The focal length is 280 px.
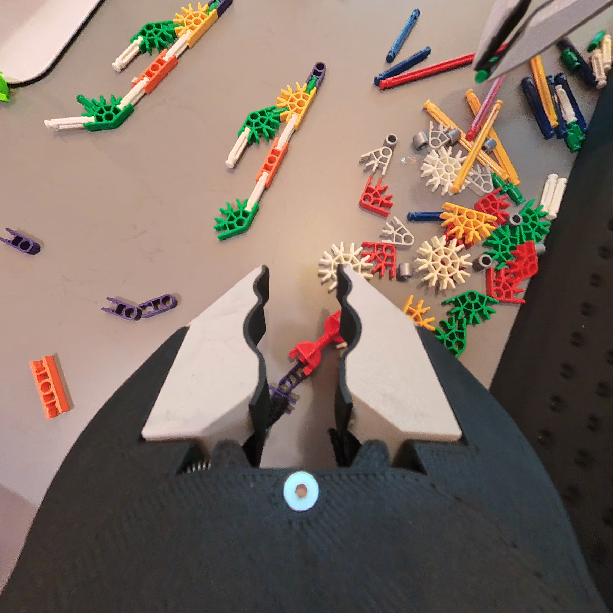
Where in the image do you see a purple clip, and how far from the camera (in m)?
[288,384], 0.185 m

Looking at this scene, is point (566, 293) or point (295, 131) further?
point (295, 131)

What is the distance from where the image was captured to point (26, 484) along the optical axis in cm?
17.1

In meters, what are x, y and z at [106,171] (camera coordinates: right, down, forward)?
(-0.148, -0.101, 0.201)

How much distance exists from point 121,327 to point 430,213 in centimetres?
22.9

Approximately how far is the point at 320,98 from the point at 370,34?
77mm

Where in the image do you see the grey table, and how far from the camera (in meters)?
(187, 217), 0.199 meters

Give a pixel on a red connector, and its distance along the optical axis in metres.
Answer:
(317, 346), 0.179 metres

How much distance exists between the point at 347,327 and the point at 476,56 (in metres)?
0.170

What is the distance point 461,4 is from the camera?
0.236 meters

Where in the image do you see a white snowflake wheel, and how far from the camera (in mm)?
(443, 260), 194 mm

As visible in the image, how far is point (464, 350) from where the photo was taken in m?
0.195

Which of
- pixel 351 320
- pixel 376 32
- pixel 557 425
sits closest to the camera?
pixel 351 320

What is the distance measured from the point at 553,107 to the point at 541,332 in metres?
0.184

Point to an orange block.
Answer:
(50, 386)

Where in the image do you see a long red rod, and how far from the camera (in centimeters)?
[425,71], 21.9 centimeters

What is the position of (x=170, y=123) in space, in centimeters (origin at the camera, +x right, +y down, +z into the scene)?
(-10.5, -14.1, 20.9)

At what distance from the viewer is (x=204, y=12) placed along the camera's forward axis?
21.8 cm

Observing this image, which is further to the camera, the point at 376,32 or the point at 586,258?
the point at 376,32

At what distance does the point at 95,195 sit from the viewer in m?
0.198

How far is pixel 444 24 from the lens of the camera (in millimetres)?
232

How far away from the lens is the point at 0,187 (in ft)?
0.642

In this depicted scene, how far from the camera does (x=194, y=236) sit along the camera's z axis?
0.198 meters
